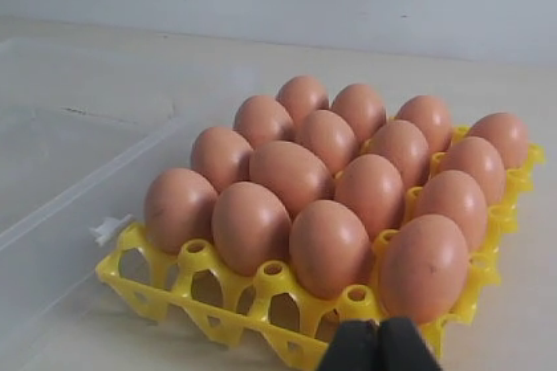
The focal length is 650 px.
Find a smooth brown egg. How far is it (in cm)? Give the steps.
Pixel: (252, 224)
Edge pixels: (231, 186), (265, 260)
Size in pixels = √((265 - 231)² + (260 - 186)²) = 81 px
Actual size ≈ 4.4 cm
Depth = focal length · actual size / size in pixels = 650 · 4.4 / 81 = 35.3 cm
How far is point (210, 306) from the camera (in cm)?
33.2
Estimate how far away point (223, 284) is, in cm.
34.9
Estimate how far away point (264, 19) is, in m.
0.731
